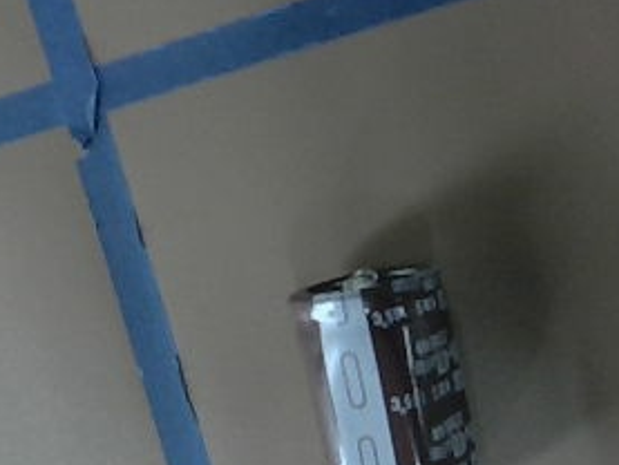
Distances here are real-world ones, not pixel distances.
Quick check: how far is the spot at pixel x=124, y=101 from the spot at pixel x=309, y=336?

6.9 cm.

distance from camera to the spot at pixel x=150, y=361?

22.8 cm.

Depth to the spot at pixel x=611, y=133, please.

20.6 cm.

Relative to the camera, is the spot at pixel x=224, y=461 nearer than the spot at pixel x=309, y=336? True or false?

False.

How long would a straight line from the spot at pixel x=150, y=361 to the spot at pixel x=224, y=461 be?

2.8 cm.

Measure the straight-line distance from the spot at pixel x=468, y=271 to the spot at pixel x=617, y=432.

4.5 cm.

Range to the spot at pixel x=124, y=101?

22.4 cm.

